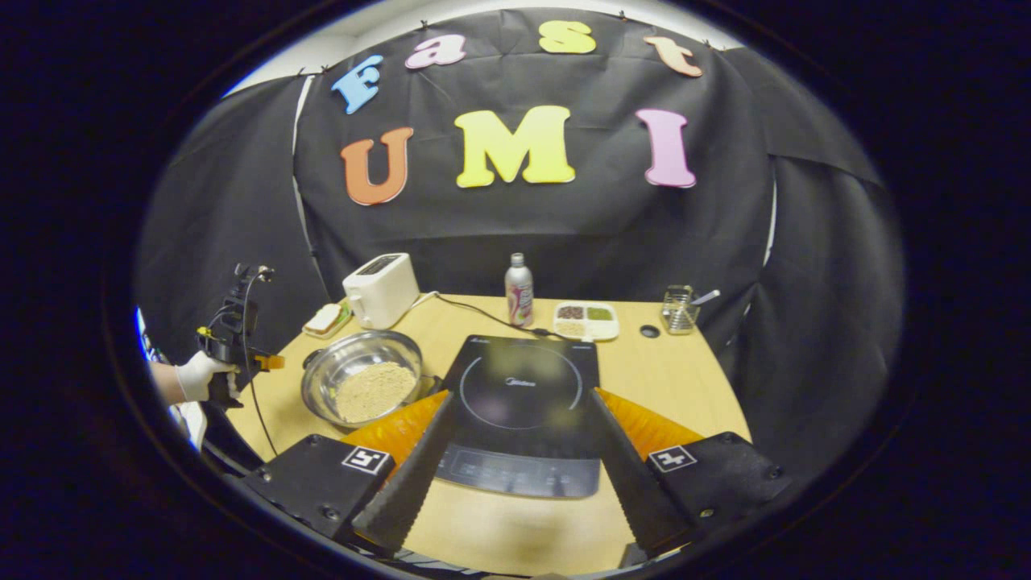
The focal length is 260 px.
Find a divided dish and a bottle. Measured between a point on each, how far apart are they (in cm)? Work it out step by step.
Divided dish: pixel (586, 320), depth ≈ 61.7 cm
Bottle: pixel (518, 290), depth ≈ 58.0 cm
Offset across the image ≈ 18.6 cm
Depth offset = 61.7 − 58.0 = 3.7 cm
Straight-line distance = √(offset across the image² + depth offset²) = √(18.6² + 3.7²) = 19.0 cm
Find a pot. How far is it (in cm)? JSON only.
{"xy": [354, 354], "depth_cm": 45.4}
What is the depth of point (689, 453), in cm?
6.1
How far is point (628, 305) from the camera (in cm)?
67.0
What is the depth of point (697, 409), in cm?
33.6
